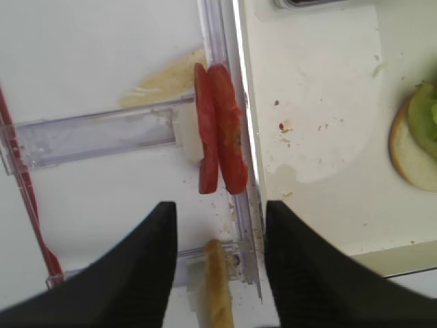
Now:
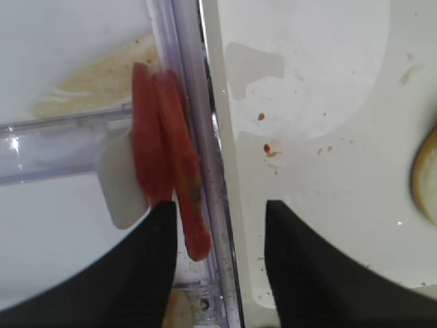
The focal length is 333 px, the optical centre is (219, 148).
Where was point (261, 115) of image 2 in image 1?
[277, 101]
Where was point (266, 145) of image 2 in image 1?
[281, 124]
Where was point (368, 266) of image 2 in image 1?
[365, 224]
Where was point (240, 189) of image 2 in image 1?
[263, 159]
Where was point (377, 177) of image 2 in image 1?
[363, 147]
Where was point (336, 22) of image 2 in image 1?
[324, 36]
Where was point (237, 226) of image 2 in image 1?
[262, 190]
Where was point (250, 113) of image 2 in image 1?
[269, 100]
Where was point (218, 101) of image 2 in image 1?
[246, 92]
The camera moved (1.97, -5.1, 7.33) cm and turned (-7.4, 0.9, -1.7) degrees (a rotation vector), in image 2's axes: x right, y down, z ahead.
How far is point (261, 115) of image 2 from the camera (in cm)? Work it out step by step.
Match in image 1: (277, 101)
Lens distortion: small
Corrected for the turn = (277, 101) rotated by (7.4, -0.9, 1.7) degrees = (275, 58)
Disparity in y = 58 - 115 = -57 px
Pixels from centre = 58 - 148 = -90 px
Depth = (focal length × move down - pixels from centre × move ahead) / disparity = (333 × (-5.1) - (-90) × 7.33) / (-57) = (-1698.3 - (-659.7)) / (-57) = -1038.6 / (-57) = 18.2 cm
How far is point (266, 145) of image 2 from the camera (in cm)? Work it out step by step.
Match in image 1: (281, 124)
Lens distortion: small
Corrected for the turn = (281, 124) rotated by (7.4, -0.9, 1.7) degrees = (278, 82)
Disparity in y = 82 - 145 = -63 px
Pixels from centre = 82 - 148 = -66 px
Depth = (focal length × move down - pixels from centre × move ahead) / disparity = (333 × (-5.1) - (-66) × 7.33) / (-63) = (-1698.3 - (-483.78)) / (-63) = -1214.52 / (-63) = 19.3 cm
